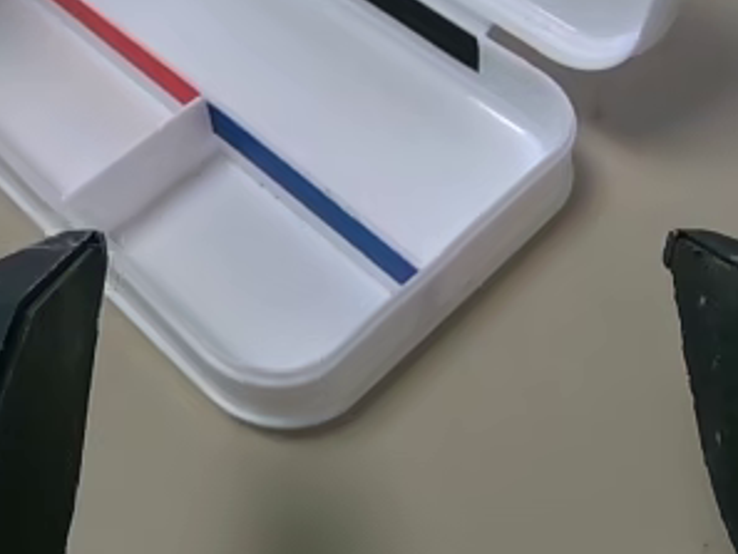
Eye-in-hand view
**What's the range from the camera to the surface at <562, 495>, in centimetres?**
Roughly 16.1 cm.

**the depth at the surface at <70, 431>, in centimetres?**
Close to 10.8 cm.

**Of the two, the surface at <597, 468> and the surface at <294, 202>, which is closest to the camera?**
Looks like the surface at <597, 468>.

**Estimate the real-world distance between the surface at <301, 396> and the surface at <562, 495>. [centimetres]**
I'd say 4.5 cm.

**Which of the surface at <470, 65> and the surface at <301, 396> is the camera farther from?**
The surface at <470, 65> is further away.

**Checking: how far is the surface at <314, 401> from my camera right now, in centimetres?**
About 16.9 cm.

